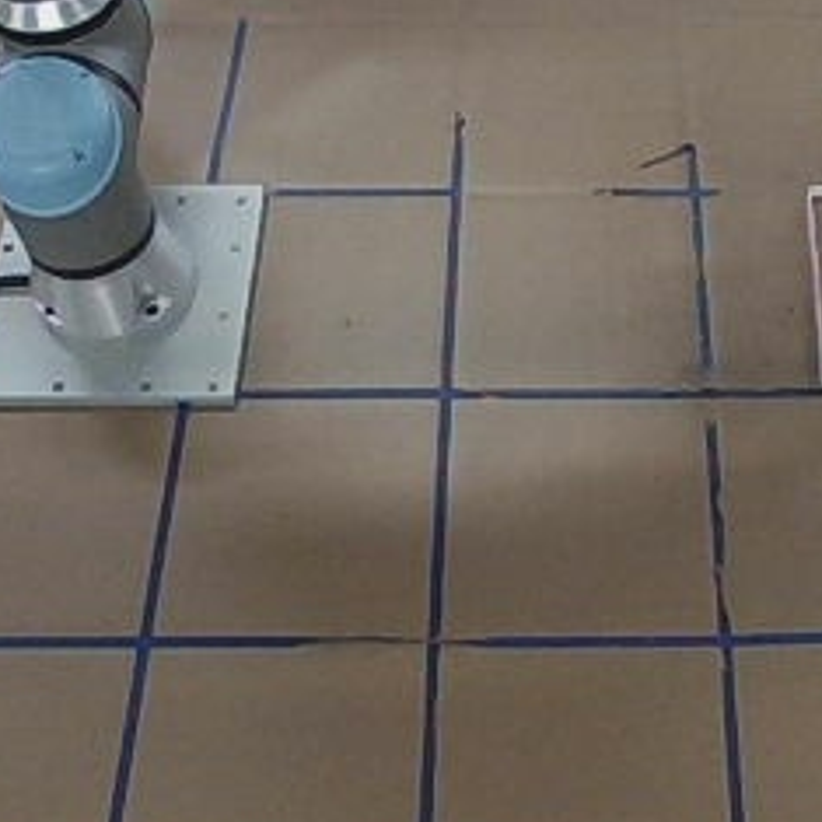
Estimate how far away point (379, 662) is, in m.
1.054
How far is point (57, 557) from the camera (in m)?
1.098
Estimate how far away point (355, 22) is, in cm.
141.6
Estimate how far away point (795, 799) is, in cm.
99.6
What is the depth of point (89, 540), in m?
1.112
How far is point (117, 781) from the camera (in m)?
1.006
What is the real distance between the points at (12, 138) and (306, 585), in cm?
42.8
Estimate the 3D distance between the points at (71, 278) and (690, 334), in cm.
55.9
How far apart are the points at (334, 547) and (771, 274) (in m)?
0.491
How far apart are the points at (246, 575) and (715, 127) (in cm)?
66.3
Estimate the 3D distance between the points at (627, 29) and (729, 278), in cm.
34.9
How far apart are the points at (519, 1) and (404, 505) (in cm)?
63.6
